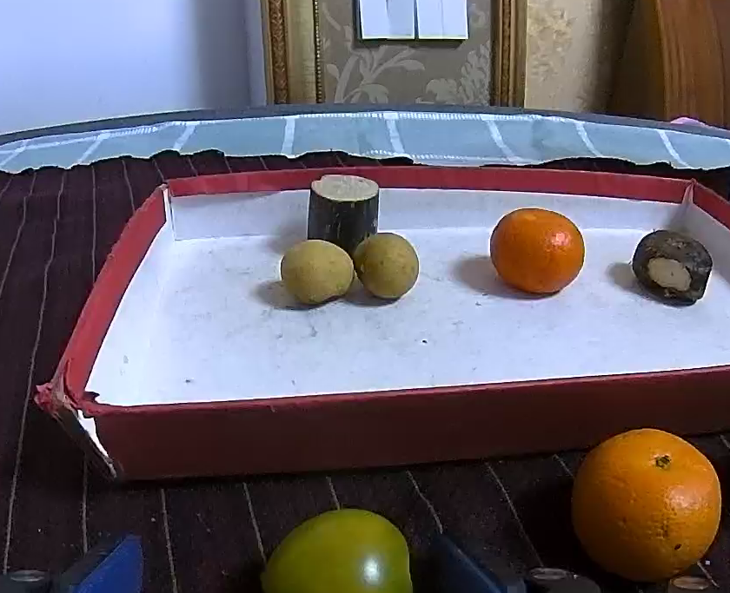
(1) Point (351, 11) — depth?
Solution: Somewhere near 34 in.
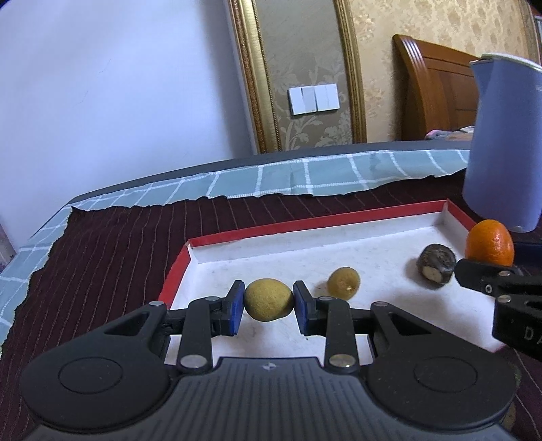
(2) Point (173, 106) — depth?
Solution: Somewhere near 29 in.
